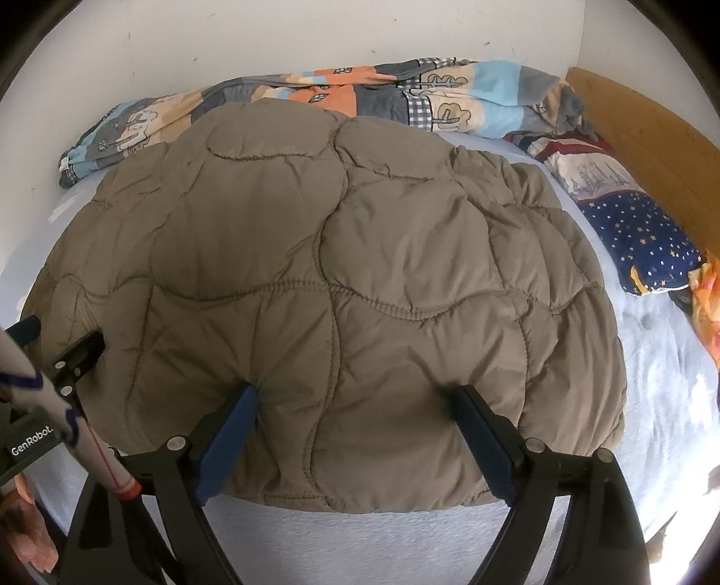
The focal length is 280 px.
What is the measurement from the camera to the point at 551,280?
134mm

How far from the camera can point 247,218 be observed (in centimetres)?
11.6

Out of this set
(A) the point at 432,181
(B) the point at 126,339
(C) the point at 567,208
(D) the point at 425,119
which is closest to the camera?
(B) the point at 126,339

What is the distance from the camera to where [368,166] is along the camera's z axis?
15.5cm

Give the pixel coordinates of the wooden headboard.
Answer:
(639, 122)

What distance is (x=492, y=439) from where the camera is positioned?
71 millimetres

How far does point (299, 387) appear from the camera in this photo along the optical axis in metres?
0.096

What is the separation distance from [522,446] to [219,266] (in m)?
0.129

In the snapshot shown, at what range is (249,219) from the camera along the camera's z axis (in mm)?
116

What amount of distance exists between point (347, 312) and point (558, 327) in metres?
0.116

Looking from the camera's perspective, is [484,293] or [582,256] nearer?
[484,293]

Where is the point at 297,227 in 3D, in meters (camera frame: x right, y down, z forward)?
(-0.026, -0.037, 0.118)

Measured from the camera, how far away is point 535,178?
20.2 centimetres

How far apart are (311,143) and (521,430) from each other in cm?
20.5

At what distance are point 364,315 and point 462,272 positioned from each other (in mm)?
51

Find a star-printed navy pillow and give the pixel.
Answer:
[644,239]

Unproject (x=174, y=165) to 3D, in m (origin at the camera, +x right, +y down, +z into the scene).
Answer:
(-0.131, -0.105, 0.148)

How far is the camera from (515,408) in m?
0.104
